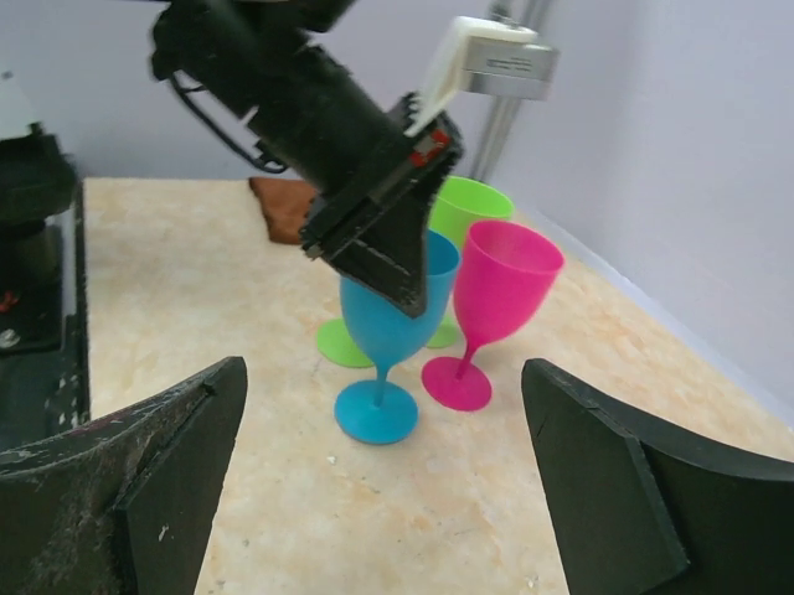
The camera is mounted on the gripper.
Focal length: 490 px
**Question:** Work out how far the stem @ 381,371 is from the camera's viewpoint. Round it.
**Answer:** 39 cm.

